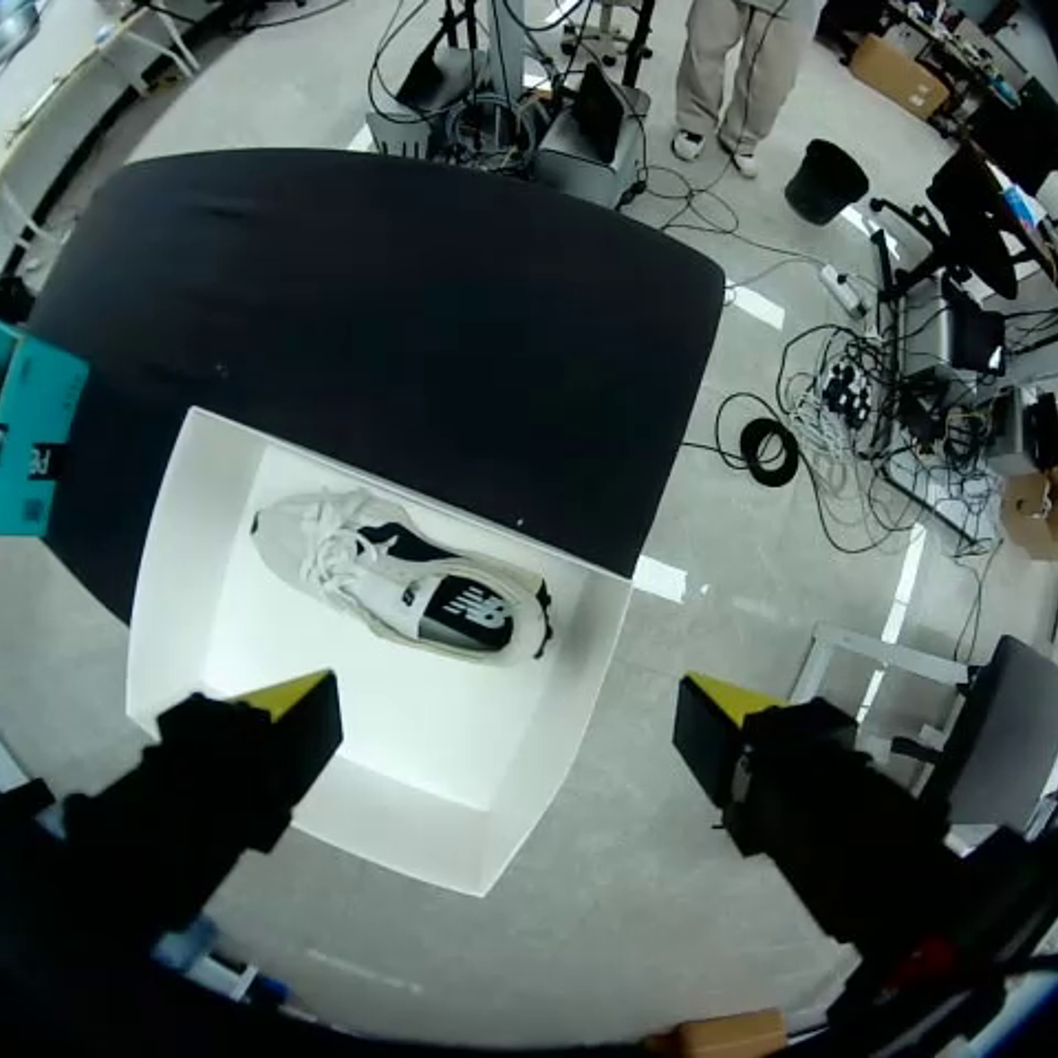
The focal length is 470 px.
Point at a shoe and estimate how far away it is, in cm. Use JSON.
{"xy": [349, 549], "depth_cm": 37.2}
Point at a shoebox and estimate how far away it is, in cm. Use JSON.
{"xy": [452, 761], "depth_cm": 44.2}
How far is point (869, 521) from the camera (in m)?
1.165
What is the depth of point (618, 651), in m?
1.192
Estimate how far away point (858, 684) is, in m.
1.146
